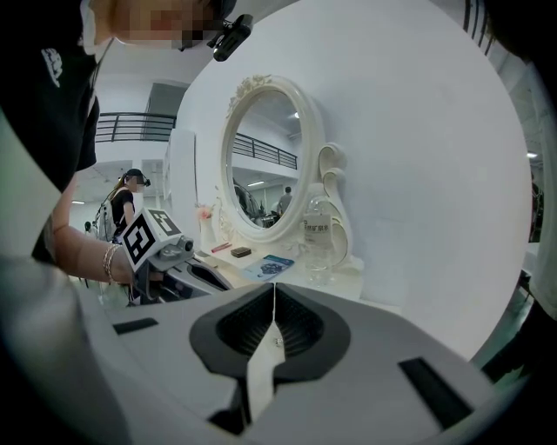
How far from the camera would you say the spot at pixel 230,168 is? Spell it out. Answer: sixty-three centimetres
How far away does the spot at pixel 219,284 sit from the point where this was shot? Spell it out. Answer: nineteen centimetres
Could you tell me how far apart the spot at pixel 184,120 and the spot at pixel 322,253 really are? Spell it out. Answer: two hundred seventy-nine centimetres
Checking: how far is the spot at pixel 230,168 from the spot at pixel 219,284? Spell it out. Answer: sixty centimetres
